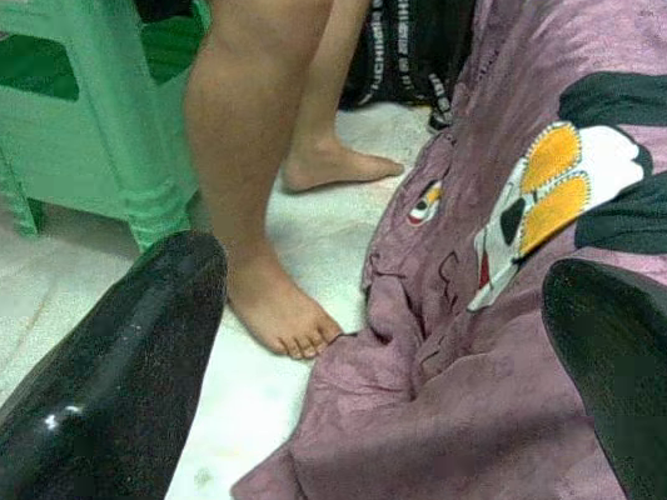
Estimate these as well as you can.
how far is the spot at <257, 181> from the spot at <49, 21> in real life
Roughly is fine.
A straight line from the spot at <49, 21> to the spot at <257, 181> would be 311 mm long.
distance from camera to the spot at <118, 474>? Roughly is fine.
The distance between the lens and the spot at <118, 474> is 64 mm.
Would the spot at <398, 81> be more than 600 mm from the camera in this shot? Return a boolean.
true
